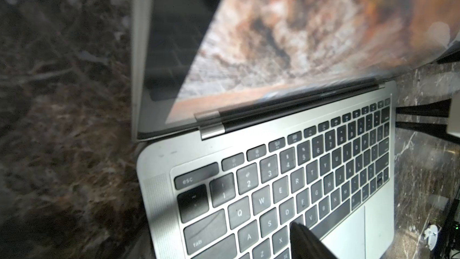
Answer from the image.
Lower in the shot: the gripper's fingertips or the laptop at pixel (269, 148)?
The gripper's fingertips
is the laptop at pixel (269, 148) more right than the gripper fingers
Yep
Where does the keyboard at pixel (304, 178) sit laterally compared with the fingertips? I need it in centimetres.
7.0 cm to the right
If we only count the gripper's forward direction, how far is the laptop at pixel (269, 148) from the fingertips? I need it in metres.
0.050 m
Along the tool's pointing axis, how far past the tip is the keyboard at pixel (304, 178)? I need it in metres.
0.057 m
